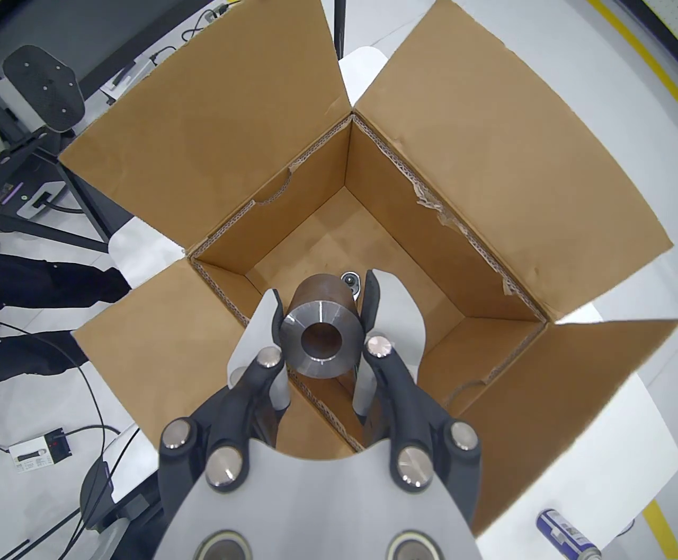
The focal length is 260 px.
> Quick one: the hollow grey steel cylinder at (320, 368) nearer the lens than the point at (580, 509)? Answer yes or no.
Yes.
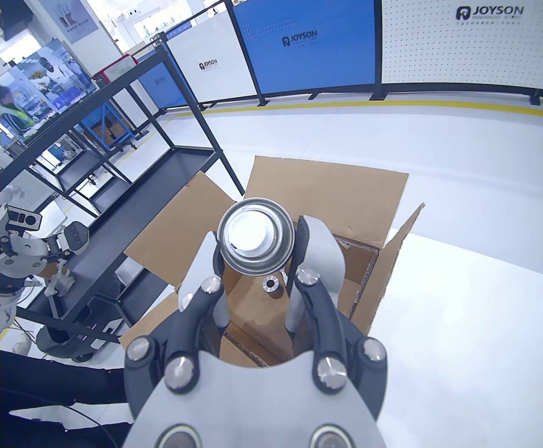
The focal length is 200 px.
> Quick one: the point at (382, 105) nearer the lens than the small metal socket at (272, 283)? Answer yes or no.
No.
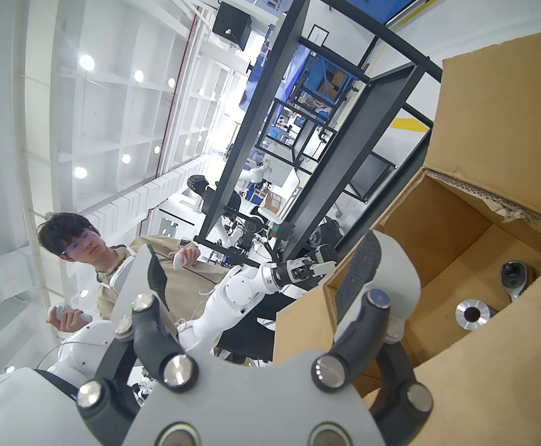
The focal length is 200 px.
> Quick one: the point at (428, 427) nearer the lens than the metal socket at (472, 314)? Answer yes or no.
Yes.
